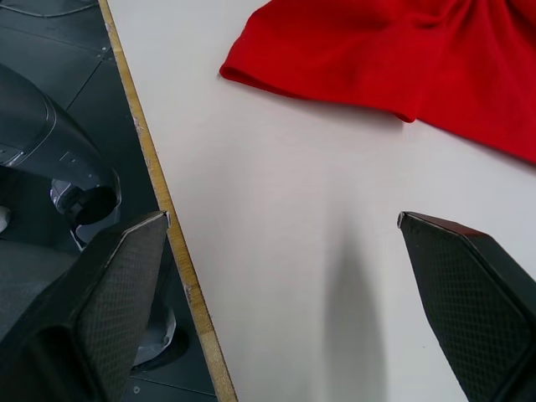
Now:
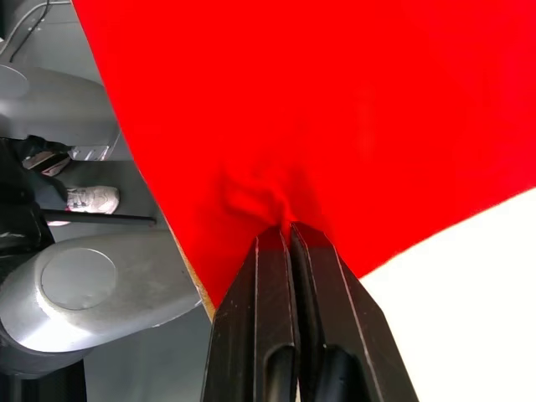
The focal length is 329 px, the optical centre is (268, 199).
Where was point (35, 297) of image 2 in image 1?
out of view
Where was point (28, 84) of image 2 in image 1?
out of view
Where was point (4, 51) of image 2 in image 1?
out of view
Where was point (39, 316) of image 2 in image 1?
out of view
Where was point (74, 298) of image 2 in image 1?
out of view
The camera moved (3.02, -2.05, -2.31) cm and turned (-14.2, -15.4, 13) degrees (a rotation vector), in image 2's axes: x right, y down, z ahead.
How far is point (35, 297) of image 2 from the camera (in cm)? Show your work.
Same point in image 1: out of view, so can't triangulate
Depth by eye ≈ 22.7 cm
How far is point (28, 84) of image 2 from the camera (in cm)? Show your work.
Same point in image 1: out of view, so can't triangulate
Depth by eye ≈ 32.9 cm
